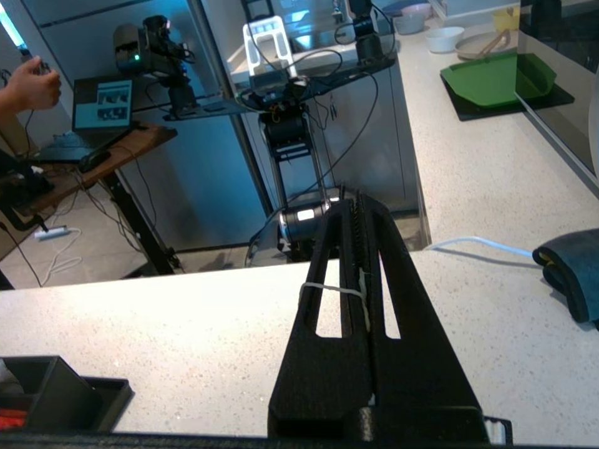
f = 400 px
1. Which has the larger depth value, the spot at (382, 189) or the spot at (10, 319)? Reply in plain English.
The farther one is the spot at (382, 189).
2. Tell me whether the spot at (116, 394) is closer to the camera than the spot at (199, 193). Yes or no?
Yes.
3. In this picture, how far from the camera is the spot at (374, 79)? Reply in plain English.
Looks like 134.8 cm.
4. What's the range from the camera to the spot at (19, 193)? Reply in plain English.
It's about 118.1 cm away.
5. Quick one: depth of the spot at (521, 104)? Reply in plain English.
That's 75.7 cm.
